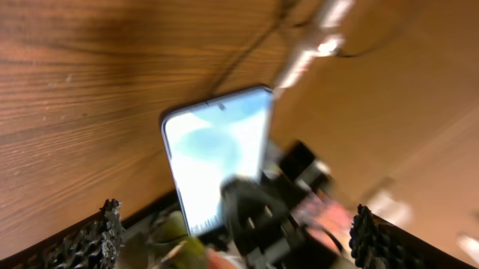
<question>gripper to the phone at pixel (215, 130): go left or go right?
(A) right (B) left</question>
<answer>(B)</answer>
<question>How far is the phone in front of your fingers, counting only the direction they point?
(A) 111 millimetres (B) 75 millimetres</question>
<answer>(B)</answer>
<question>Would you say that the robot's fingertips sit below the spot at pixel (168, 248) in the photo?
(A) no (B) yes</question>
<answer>(A)</answer>
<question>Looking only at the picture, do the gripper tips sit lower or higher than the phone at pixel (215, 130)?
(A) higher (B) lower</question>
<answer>(B)</answer>
